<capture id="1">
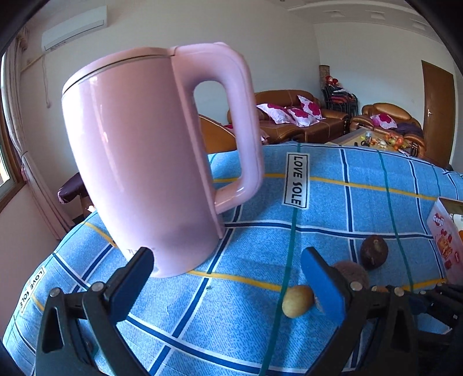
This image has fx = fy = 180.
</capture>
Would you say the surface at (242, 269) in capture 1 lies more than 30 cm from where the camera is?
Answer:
no
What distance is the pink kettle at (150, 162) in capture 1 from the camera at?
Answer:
around 12.1 cm
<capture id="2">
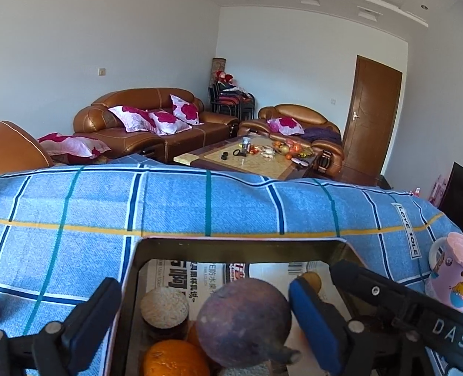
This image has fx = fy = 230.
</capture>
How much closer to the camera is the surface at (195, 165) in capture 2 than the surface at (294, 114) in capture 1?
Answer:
74.8 cm
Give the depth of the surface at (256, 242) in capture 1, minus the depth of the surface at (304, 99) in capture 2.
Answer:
-352.7 cm
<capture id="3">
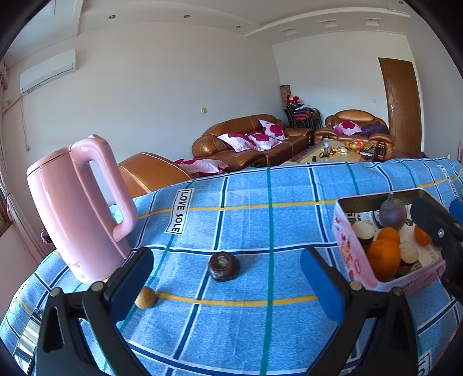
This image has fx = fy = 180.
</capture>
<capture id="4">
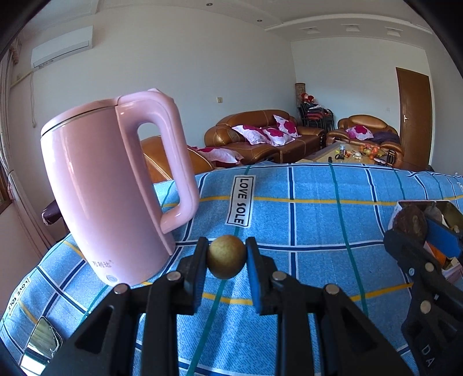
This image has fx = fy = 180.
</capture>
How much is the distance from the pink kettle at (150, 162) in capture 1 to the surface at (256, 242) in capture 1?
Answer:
around 14.1 cm
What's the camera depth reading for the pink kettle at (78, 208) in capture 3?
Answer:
around 19.1 cm
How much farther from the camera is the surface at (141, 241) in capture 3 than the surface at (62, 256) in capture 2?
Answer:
12.9 cm
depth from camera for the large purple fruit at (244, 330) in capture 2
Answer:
around 8.2 cm
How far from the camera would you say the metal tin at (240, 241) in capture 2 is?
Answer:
around 18.9 cm
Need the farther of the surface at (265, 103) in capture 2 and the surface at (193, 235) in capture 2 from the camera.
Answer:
the surface at (265, 103) in capture 2
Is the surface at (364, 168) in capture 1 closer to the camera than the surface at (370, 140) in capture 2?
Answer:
yes
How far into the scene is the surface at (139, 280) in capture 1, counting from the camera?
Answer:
around 7.9 cm
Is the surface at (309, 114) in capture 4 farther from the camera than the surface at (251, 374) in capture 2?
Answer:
yes
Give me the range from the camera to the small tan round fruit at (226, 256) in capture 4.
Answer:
around 10.0 cm
